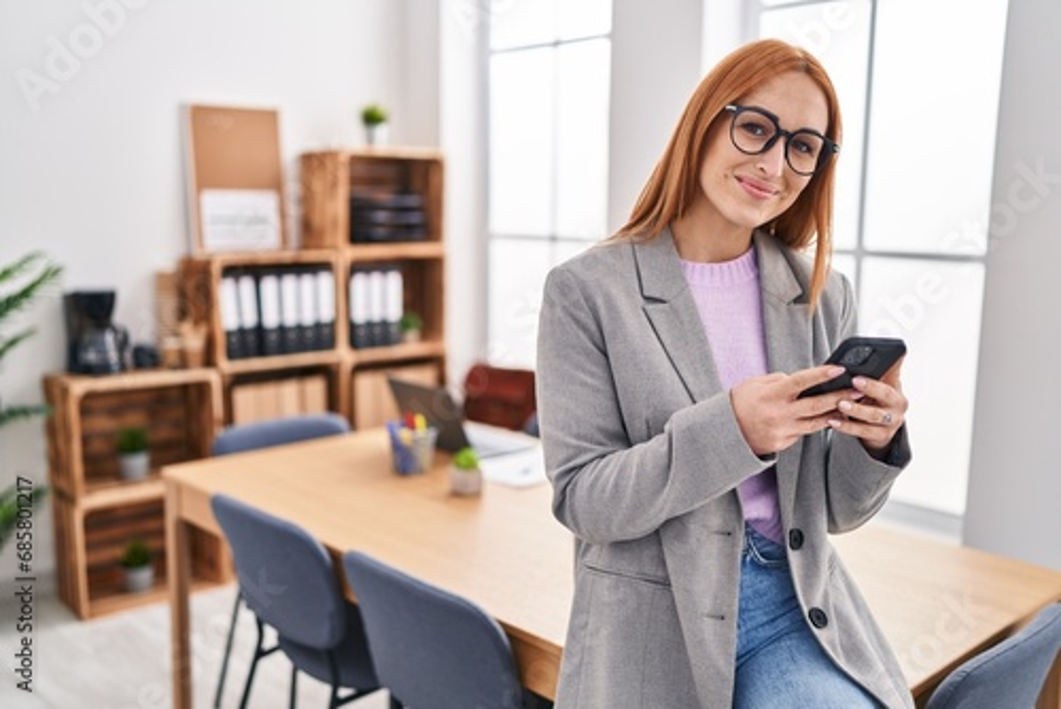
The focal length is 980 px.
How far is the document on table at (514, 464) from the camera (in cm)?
275.2
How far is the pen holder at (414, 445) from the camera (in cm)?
272.5
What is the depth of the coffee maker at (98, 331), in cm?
367.2
